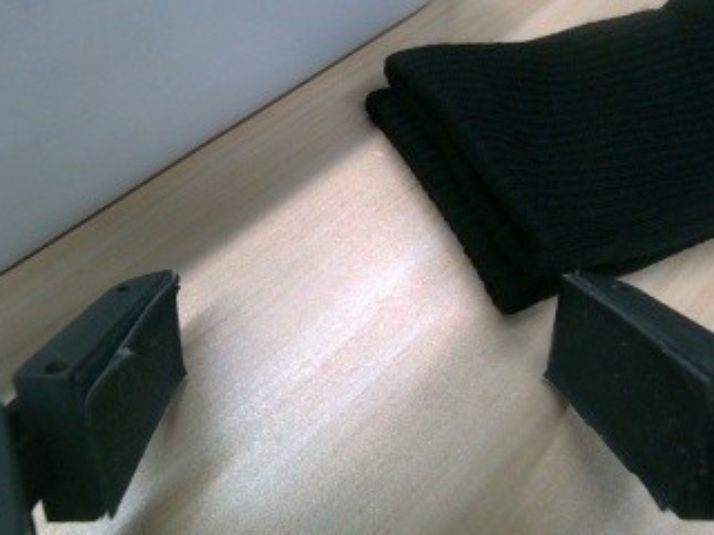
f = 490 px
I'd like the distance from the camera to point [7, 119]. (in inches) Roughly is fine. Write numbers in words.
Three inches.
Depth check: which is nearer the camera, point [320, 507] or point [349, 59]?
Point [320, 507].
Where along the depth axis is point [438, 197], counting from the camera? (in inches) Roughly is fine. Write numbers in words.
Five inches.
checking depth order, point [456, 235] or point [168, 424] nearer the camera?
Point [168, 424].
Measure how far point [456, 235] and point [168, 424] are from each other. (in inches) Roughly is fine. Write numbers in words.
Three inches.
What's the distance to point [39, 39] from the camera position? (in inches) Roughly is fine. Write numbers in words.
Three inches.
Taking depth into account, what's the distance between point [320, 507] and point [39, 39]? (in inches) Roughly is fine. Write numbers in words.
Four inches.
